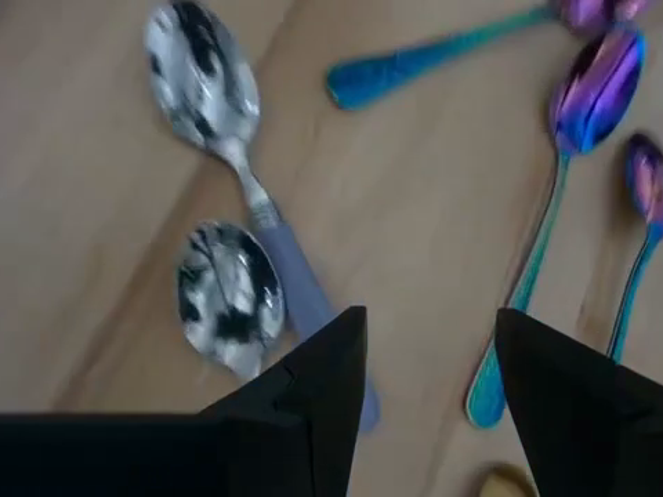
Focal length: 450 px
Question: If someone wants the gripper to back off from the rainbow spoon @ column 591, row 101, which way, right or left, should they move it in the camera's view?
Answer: Left.

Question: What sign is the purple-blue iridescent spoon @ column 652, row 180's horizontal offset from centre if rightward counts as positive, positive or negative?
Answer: Positive.

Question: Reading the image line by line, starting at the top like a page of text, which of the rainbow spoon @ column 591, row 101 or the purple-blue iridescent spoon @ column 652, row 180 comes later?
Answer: The purple-blue iridescent spoon.

